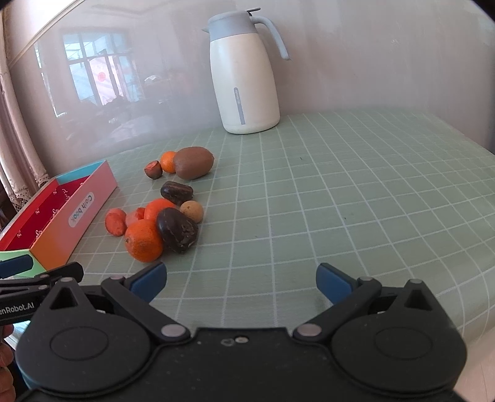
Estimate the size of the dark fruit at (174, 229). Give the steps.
Real size ~ 4.3 cm
Opposite edges: (157, 217), (193, 244)
Size in the image = sqrt((193 - 157)**2 + (244 - 217)**2) = 45 px
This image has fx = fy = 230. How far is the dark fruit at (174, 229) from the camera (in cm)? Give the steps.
Depth = focal length * real size / size in the image = 230 * 4.3 / 45 = 22.0 cm
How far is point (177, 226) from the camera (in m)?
0.21
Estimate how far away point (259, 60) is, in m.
0.38
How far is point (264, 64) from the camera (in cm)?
39.0
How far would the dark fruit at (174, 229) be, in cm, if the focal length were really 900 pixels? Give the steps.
Depth = focal length * real size / size in the image = 900 * 4.3 / 45 = 86.0 cm
